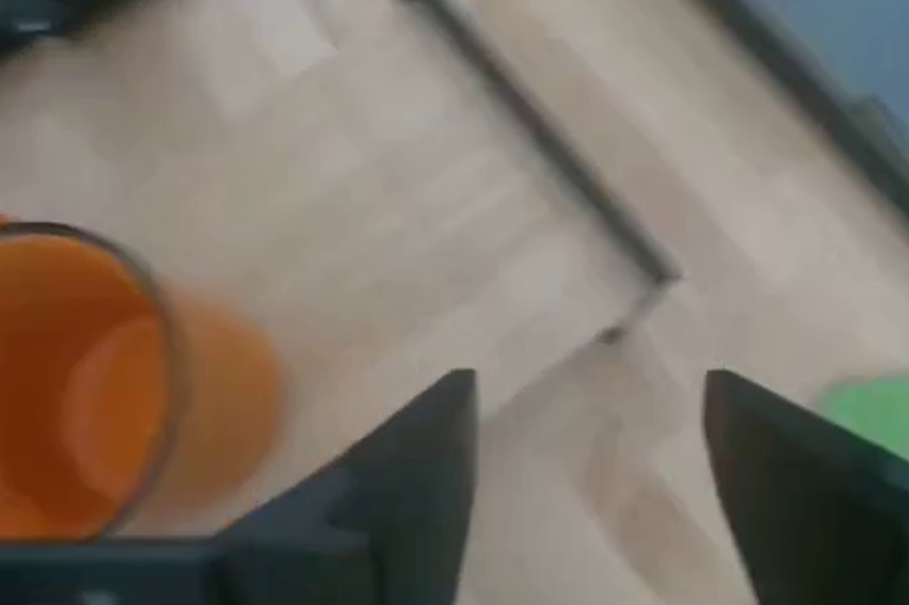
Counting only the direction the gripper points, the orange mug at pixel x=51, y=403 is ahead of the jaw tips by 136 mm.
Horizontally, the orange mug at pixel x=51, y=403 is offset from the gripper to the left.
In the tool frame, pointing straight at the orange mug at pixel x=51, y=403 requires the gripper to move down.
